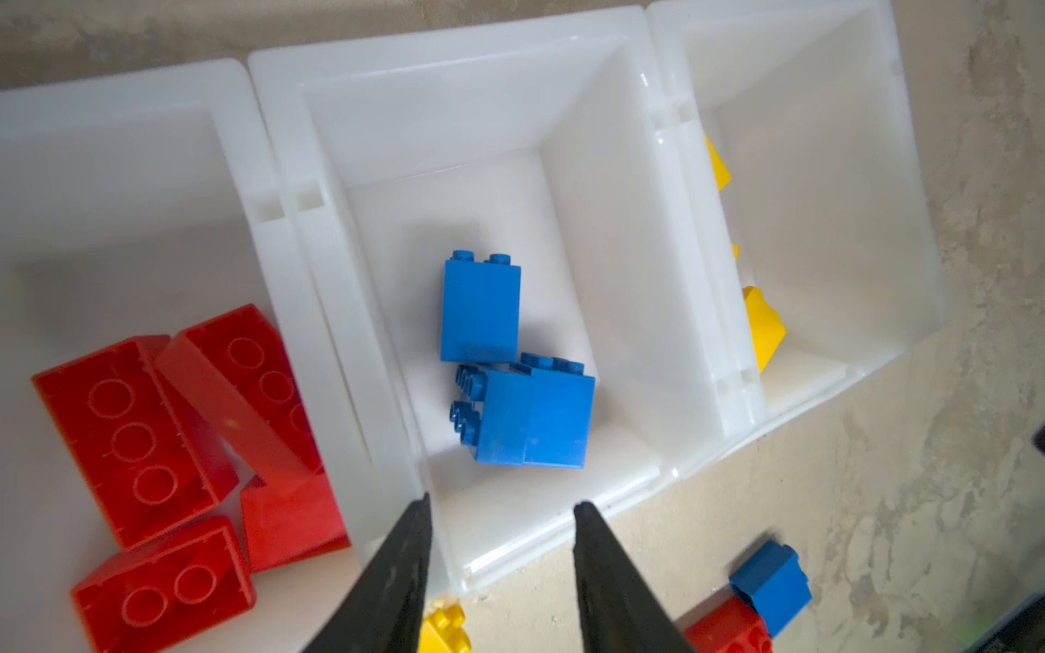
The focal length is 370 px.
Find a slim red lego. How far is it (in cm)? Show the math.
Pixel: (150, 456)
Endpoints: (97, 351), (181, 523)
Apparent size = sqrt((181 - 97)**2 + (523 - 351)**2) = 191 px
Real size ~ 6.4 cm
Depth = focal length * real size / apparent size = 370 * 6.4 / 191 = 12.4 cm
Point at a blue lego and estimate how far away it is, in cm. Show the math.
Pixel: (480, 287)
Endpoints: (442, 305), (519, 309)
Apparent size = sqrt((519 - 442)**2 + (309 - 305)**2) = 77 px
Real size ~ 3.1 cm
Depth = focal length * real size / apparent size = 370 * 3.1 / 77 = 14.9 cm
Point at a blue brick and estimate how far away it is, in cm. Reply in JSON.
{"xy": [524, 409], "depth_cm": 13.8}
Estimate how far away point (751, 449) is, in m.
0.231
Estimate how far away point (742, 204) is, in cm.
22.7
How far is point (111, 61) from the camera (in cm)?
14.8
